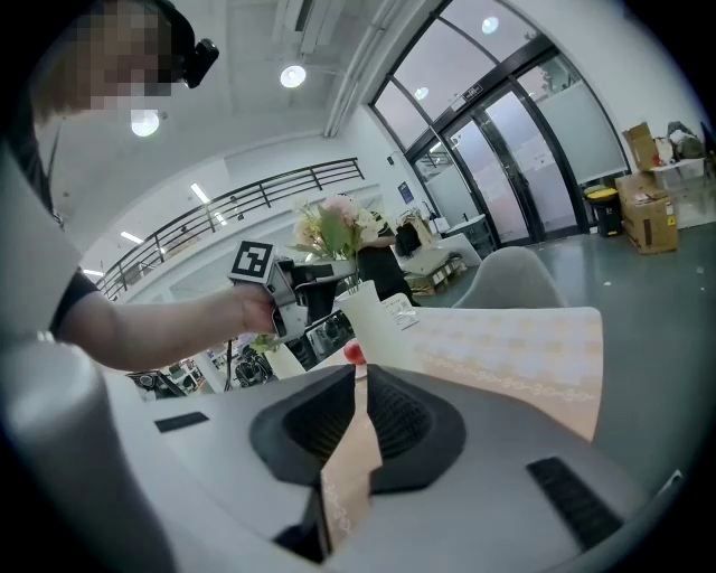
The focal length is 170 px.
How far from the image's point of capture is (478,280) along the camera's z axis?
711 mm

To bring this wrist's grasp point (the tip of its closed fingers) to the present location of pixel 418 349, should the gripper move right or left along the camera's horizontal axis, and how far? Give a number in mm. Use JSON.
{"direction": "right", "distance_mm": 165}

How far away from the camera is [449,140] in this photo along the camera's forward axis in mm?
2387

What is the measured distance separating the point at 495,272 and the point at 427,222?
2834mm

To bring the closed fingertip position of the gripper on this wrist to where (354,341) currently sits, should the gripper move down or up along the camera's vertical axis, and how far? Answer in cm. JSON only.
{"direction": "down", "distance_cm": 13.0}

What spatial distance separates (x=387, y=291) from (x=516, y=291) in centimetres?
88.8

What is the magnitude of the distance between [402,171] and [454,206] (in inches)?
54.17

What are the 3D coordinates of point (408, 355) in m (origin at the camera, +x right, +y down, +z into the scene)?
(0.090, 0.138, 0.286)

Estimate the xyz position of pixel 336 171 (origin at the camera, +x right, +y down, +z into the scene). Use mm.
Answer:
(-618, -2871, 4012)

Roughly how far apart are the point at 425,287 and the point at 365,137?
3.987 m

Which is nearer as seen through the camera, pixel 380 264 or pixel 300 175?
pixel 380 264

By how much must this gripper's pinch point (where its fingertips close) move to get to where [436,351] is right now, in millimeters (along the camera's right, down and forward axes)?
(195, 123, 264)

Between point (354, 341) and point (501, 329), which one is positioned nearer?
point (501, 329)

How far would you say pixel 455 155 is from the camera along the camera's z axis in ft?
8.079

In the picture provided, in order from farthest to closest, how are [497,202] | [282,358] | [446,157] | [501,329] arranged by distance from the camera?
[446,157], [497,202], [282,358], [501,329]

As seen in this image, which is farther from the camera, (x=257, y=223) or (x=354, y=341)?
(x=257, y=223)

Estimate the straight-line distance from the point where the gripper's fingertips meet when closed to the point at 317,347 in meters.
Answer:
2.629

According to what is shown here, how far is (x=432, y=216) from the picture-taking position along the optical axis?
122.10 inches

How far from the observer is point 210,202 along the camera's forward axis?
110.71 inches

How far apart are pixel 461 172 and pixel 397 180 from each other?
146.9 centimetres

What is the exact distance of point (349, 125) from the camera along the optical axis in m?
3.690

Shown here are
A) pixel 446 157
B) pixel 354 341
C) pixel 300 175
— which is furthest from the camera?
pixel 300 175

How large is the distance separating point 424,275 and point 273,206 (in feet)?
11.206

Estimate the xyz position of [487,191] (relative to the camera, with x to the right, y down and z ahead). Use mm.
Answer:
(2277, -1567, 2377)

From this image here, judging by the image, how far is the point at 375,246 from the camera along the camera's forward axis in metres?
1.331

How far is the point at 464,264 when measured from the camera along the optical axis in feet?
9.496

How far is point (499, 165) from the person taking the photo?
1953mm
